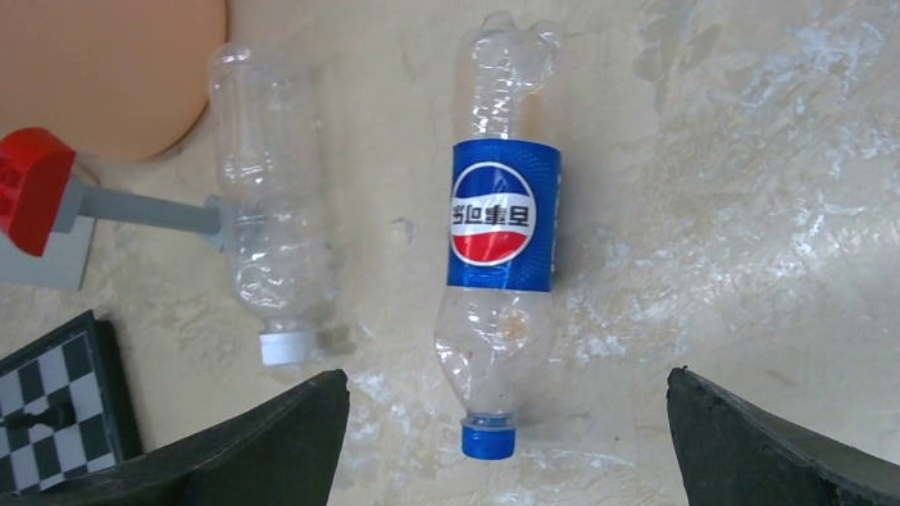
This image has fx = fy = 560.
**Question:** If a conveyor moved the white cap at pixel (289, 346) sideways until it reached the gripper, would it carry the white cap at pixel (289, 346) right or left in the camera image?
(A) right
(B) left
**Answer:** A

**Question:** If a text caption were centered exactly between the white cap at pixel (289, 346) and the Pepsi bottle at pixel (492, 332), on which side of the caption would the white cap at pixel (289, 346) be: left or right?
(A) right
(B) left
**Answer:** B

